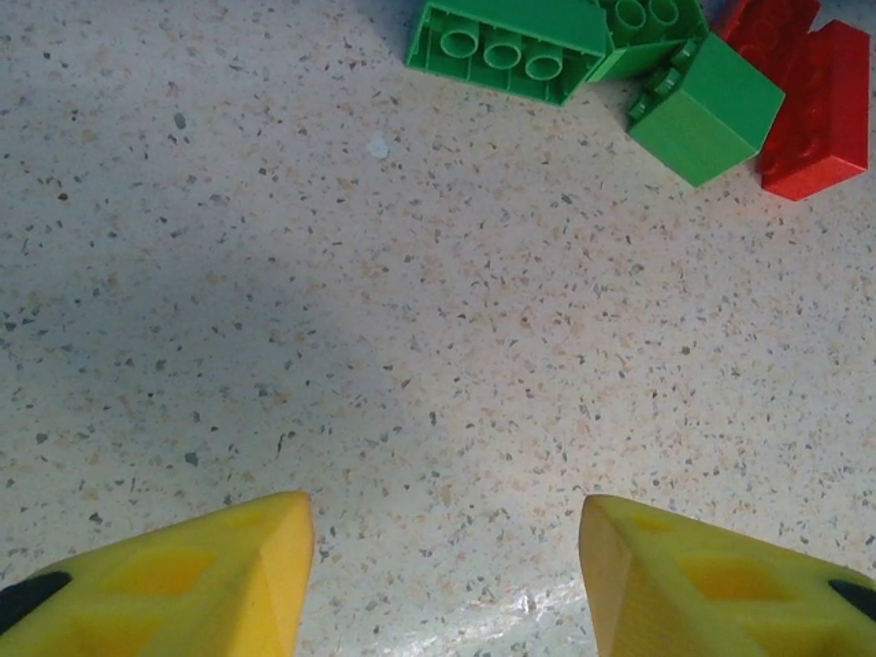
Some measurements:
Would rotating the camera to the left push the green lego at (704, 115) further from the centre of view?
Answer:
Yes.
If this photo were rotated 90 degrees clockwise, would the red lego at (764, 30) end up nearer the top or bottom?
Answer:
Bottom.
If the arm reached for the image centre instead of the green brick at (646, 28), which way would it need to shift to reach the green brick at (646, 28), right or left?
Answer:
Right.
